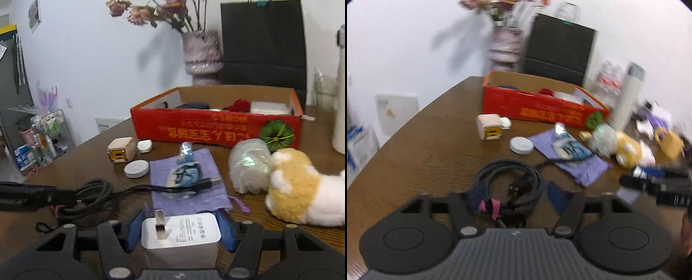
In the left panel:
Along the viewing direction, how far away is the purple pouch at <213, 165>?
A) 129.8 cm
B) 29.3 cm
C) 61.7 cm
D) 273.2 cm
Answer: B)
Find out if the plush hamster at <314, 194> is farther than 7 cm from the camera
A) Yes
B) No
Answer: A)
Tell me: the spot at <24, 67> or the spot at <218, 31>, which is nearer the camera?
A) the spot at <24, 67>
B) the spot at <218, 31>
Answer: B)
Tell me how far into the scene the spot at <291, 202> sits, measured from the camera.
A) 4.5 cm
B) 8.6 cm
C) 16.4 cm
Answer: C)
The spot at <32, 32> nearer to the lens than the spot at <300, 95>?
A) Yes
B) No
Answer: B)
